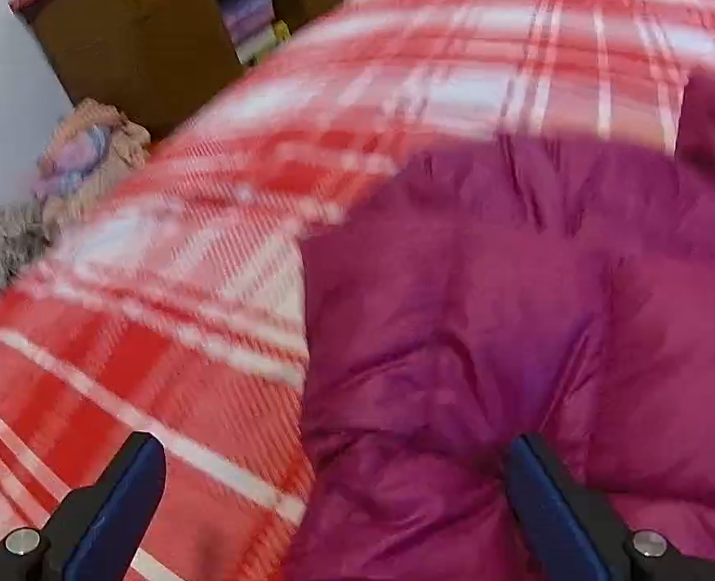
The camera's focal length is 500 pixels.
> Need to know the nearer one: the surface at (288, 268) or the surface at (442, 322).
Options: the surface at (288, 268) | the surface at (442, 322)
the surface at (442, 322)
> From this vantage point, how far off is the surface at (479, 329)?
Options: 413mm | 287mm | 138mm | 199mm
138mm
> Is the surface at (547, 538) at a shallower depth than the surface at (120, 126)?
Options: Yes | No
Yes
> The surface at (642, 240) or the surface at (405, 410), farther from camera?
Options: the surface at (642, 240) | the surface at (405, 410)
the surface at (642, 240)
